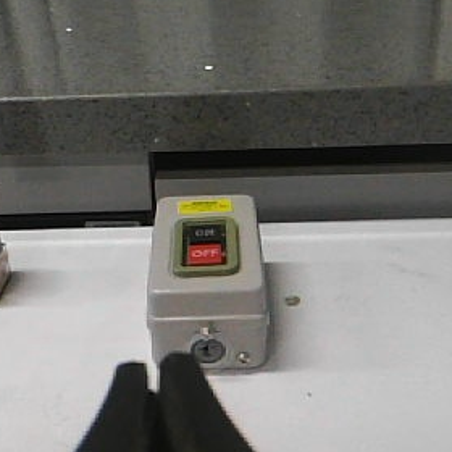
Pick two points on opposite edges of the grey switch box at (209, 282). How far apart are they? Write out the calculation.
Actual size ≈ 5.5 cm
Edges: (149, 282), (263, 282)
Size in pixels = 263 - 149 = 114 px
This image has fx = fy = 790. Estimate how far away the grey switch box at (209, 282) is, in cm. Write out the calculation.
Depth = focal length * actual size / size in pixels = 790 * 5.5 / 114 = 38.1 cm
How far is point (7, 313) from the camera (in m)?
0.455
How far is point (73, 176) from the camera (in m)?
0.530
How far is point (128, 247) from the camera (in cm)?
51.3
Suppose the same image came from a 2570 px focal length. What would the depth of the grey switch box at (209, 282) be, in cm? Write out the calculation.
Depth = focal length * actual size / size in pixels = 2570 * 5.5 / 114 = 124.0 cm
